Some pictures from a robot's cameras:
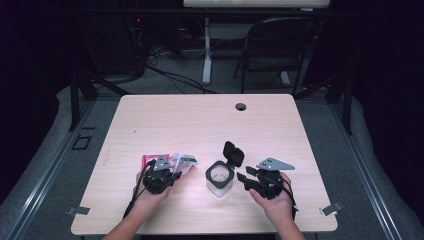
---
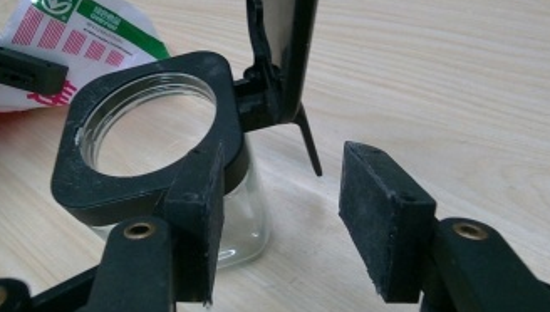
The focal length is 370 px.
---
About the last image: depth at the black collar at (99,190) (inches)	4.9
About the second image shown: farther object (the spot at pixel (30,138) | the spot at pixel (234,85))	spot at pixel (30,138)
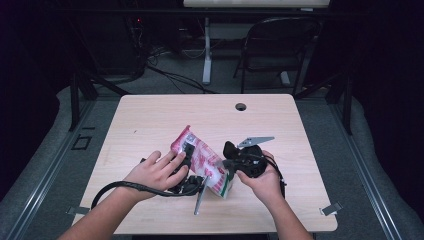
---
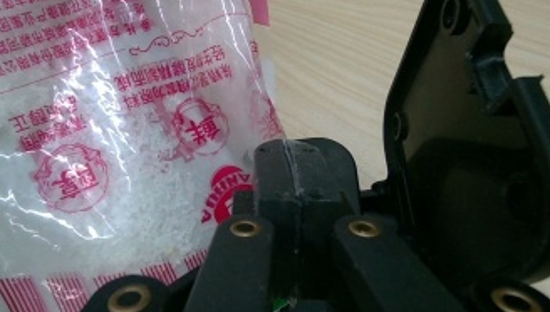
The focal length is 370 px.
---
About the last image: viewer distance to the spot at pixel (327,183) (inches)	3.5
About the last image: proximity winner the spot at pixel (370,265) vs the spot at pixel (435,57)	spot at pixel (370,265)
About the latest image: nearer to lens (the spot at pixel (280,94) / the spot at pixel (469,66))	spot at pixel (469,66)
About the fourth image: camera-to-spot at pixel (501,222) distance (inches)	2.9
